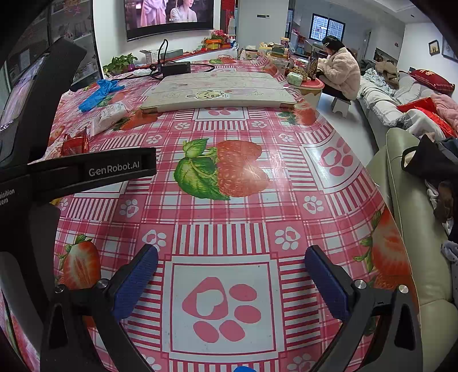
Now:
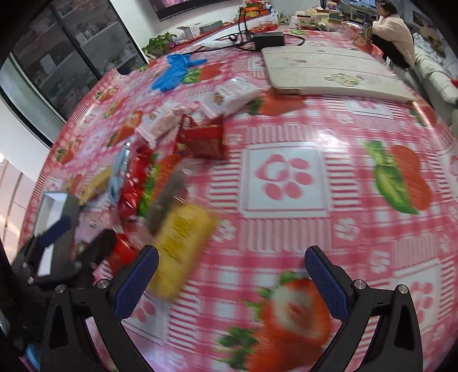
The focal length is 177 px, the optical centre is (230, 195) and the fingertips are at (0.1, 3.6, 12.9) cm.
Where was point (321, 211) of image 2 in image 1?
[116, 194]
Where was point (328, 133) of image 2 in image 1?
[155, 138]
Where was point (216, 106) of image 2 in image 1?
[96, 125]
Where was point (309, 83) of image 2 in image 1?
[168, 101]
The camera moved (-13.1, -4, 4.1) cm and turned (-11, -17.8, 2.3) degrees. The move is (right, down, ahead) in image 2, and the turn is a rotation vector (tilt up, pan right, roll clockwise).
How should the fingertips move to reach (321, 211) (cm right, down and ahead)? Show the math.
Same point in image 1: (116, 194)
Lens distortion: too large to triangulate
Depth ~ 12.3 cm
Right of the camera ~ 6.9 cm
Down from the camera ~ 1.2 cm
From the fingertips = (right, down, depth) - fingertips = (6.9, 1.2, 12.3) - (0.1, 3.6, 12.9) = (6.8, -2.4, -0.6) cm
Is that point where the fingertips would close? no
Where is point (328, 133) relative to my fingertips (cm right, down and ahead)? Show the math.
Same point in image 1: (155, 138)
Lens distortion: too large to triangulate
Depth ~ 15.0 cm
Right of the camera ~ 9.8 cm
Down from the camera ~ -6.2 cm
From the fingertips = (right, down, depth) - fingertips = (9.8, -6.2, 15.0) - (0.1, 3.6, 12.9) = (9.7, -9.8, 2.1) cm
Is that point where the fingertips would close? no
